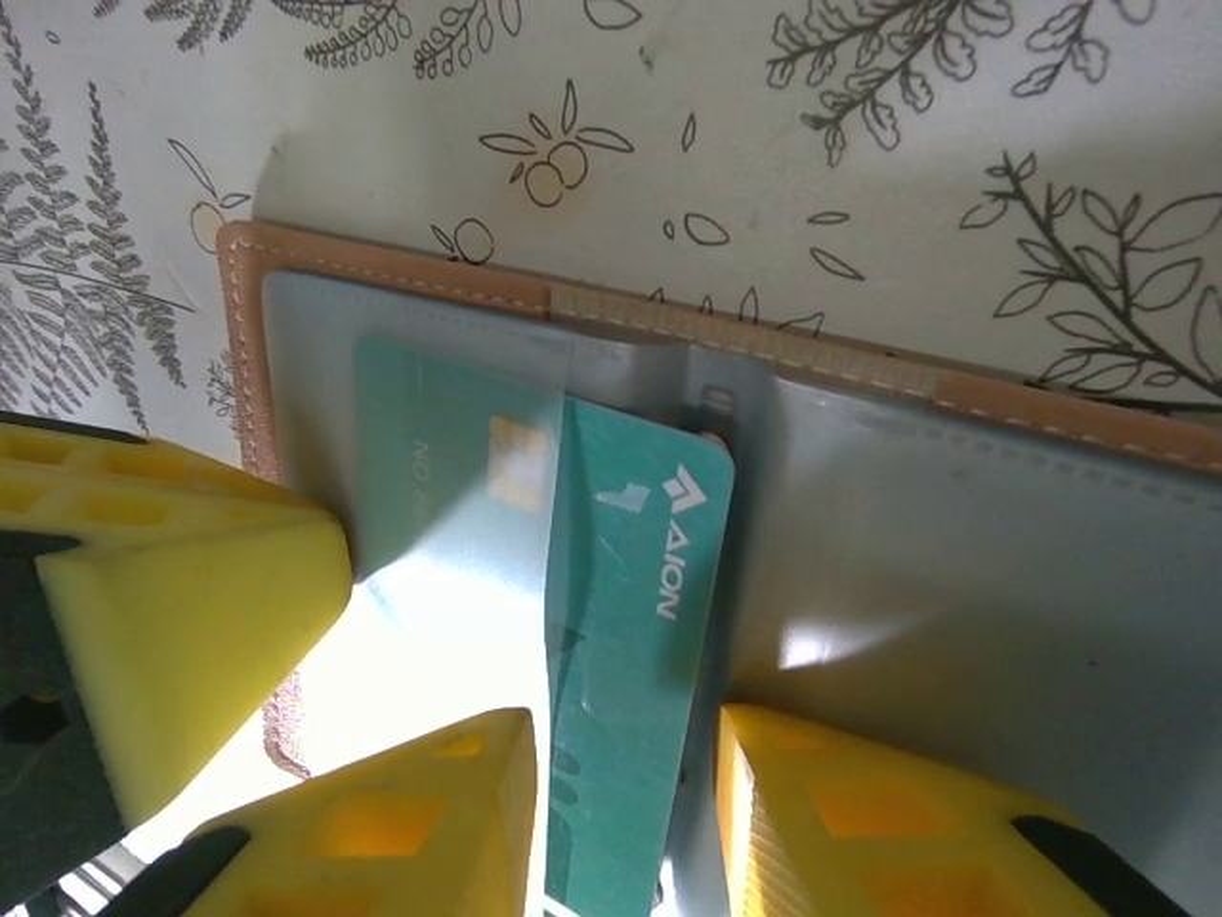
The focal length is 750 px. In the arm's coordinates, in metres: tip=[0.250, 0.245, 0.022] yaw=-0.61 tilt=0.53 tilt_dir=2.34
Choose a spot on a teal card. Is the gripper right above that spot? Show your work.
Teal card: pixel (621, 633)
Going straight down, the gripper lands at: (632, 734)
Gap right in the picture ≈ -0.002 m
Gap up in the picture ≈ 0.015 m
Picture right, in the arm's axes = (cos(yaw), sin(yaw)) = (cos(-0.61), sin(-0.61)) = (0.820, -0.573)
Picture up, in the arm's axes = (-sin(yaw), cos(yaw)) = (0.573, 0.820)
Move = gap right · picture right + gap up · picture up = -0.002 · (0.820, -0.573) + 0.015 · (0.573, 0.820) = (0.007, 0.013) m
New position = tip + move = (0.250, 0.245) + (0.007, 0.013) = (0.257, 0.258) m
Length of the move = √(0.007² + 0.013²) = 0.015 m
Lined up (within 0.02 m)? 0.015 < 0.02, so yes
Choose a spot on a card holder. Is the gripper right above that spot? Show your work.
Card holder: pixel (917, 575)
Going straight down, the gripper lands at: (632, 734)
Gap right in the picture ≈ 0.030 m
Gap up in the picture ≈ 0.027 m
Picture right, in the arm's axes = (cos(yaw), sin(yaw)) = (cos(-0.61), sin(-0.61)) = (0.820, -0.573)
Picture up, in the arm's axes = (-sin(yaw), cos(yaw)) = (0.573, 0.820)
Move = gap right · picture right + gap up · picture up = 0.030 · (0.820, -0.573) + 0.027 · (0.573, 0.820) = (0.040, 0.005) m
New position = tip + move = (0.250, 0.245) + (0.040, 0.005) = (0.290, 0.250) m
Length of the move = √(0.040² + 0.005²) = 0.040 m
Lined up (within 0.02 m)? 0.040 ≥ 0.02, so no
